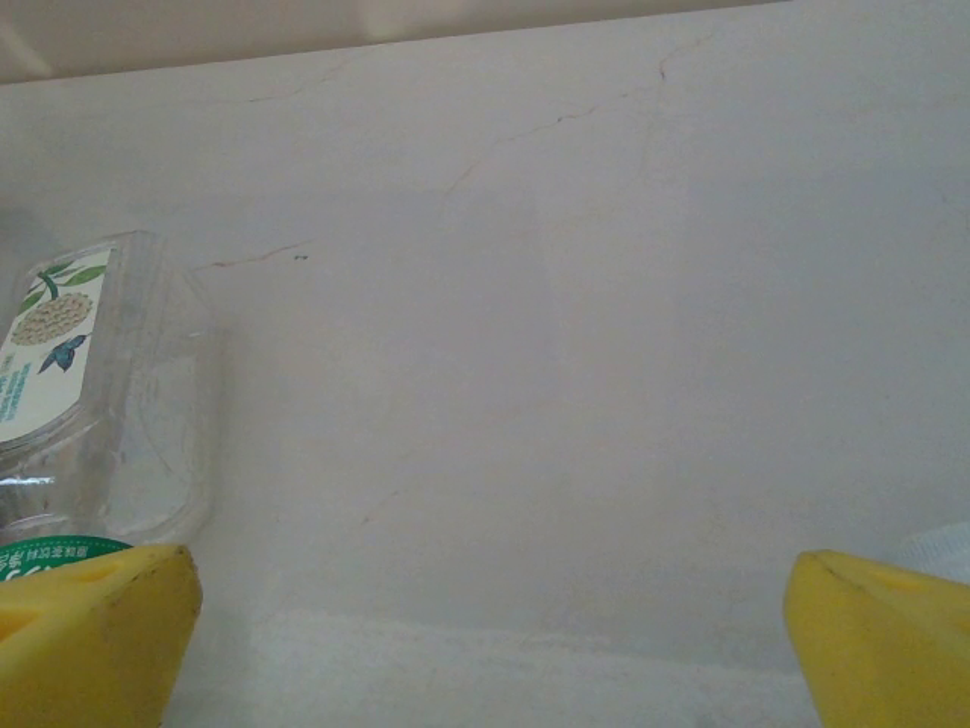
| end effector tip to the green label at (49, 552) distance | 11.6 cm |
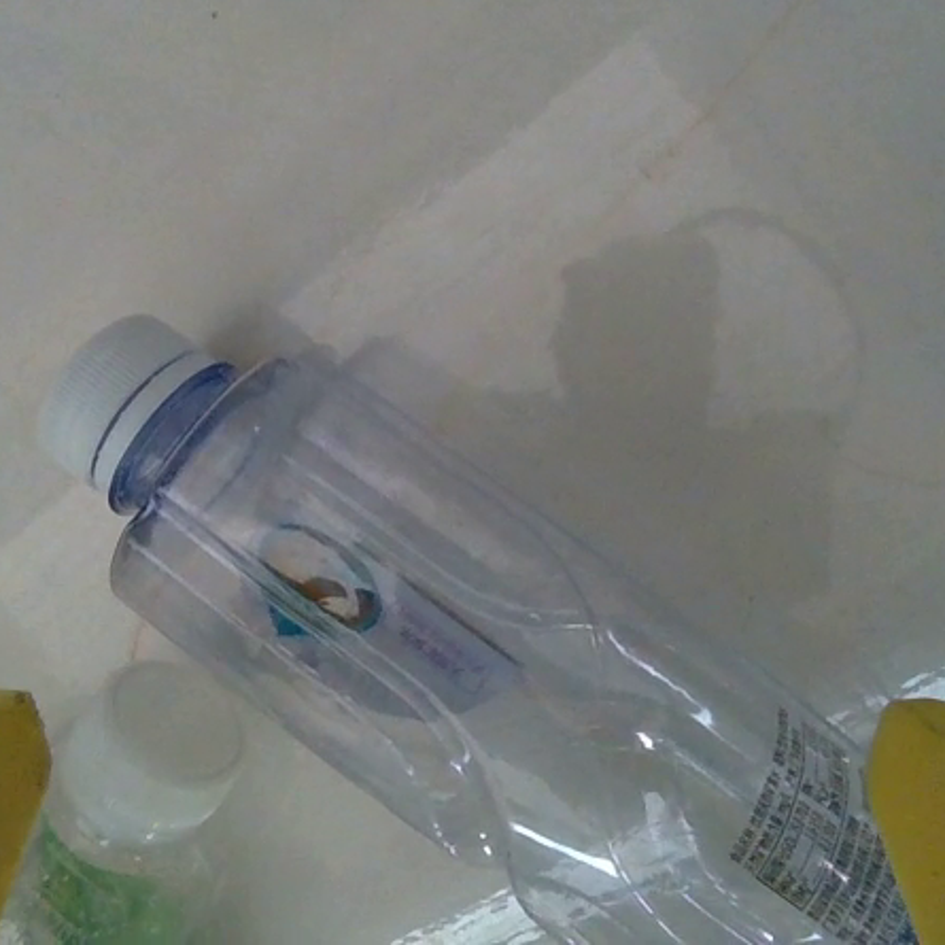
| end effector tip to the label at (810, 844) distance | 6.4 cm |
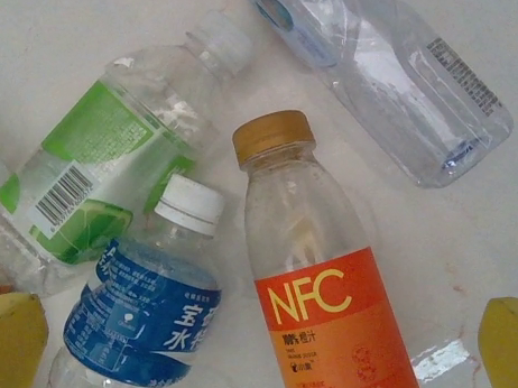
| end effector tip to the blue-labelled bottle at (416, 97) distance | 13.9 cm |
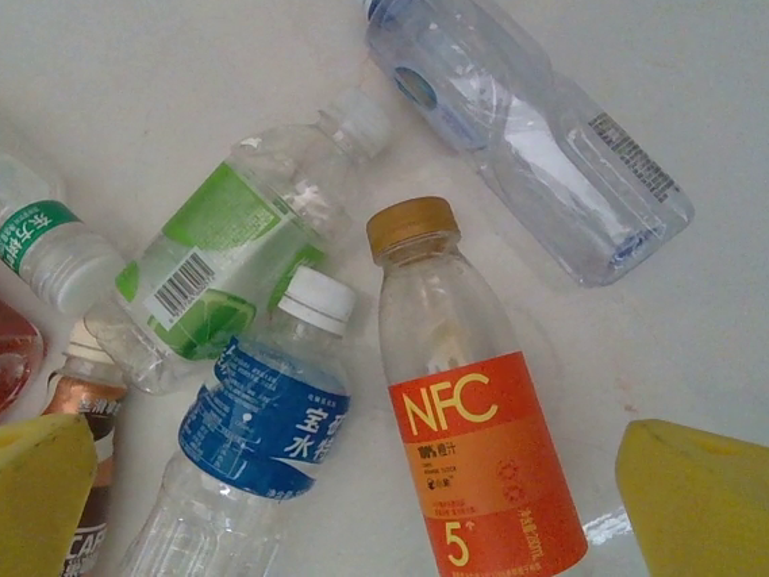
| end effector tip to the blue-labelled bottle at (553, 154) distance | 15.9 cm |
